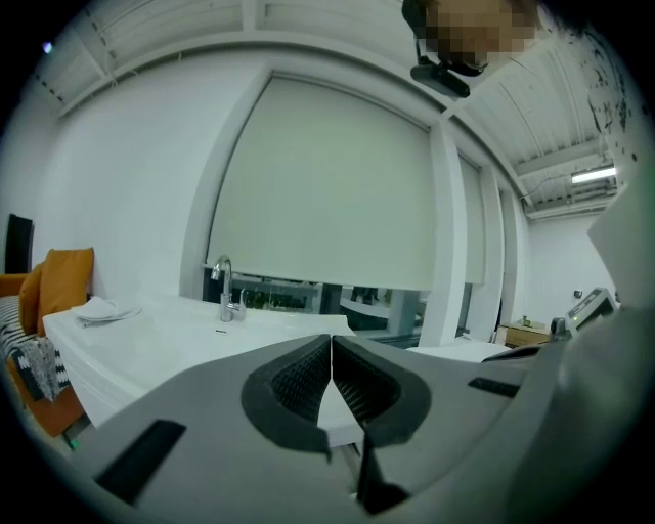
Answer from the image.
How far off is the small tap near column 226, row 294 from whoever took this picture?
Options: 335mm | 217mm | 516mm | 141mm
516mm
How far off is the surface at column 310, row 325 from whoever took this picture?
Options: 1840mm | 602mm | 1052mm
602mm
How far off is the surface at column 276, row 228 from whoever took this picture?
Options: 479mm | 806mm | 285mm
806mm
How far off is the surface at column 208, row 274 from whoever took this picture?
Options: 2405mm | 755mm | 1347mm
755mm
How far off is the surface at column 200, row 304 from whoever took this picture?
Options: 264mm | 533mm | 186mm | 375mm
533mm
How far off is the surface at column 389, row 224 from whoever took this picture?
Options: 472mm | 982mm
982mm
